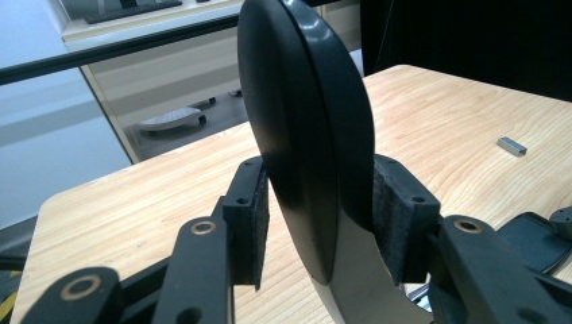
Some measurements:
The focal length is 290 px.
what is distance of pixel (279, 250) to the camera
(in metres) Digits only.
0.320
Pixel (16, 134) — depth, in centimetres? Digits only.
113.7
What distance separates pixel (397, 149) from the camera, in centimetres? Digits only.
44.2
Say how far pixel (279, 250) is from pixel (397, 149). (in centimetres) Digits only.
24.2
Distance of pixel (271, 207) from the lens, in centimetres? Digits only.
37.6
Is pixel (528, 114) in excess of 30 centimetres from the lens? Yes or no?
yes
